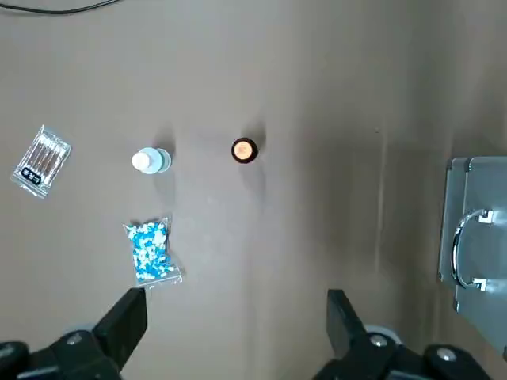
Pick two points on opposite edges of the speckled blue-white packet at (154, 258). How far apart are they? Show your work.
Physical span ≈ 12.5 cm
Edges: (146, 222), (159, 281)
Span in pixels = sqrt((159 - 146)^2 + (281 - 222)^2) = 60 px
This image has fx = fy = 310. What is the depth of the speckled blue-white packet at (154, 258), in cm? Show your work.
Distance from the camera = focal length * physical span / span in pixels = 310 * 12.5 / 60 = 64.6 cm
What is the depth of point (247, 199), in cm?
61.0
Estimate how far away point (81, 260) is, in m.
0.635
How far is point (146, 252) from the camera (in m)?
0.621
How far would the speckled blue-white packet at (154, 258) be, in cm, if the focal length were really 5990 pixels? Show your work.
Distance from the camera = focal length * physical span / span in pixels = 5990 * 12.5 / 60 = 1247.9 cm
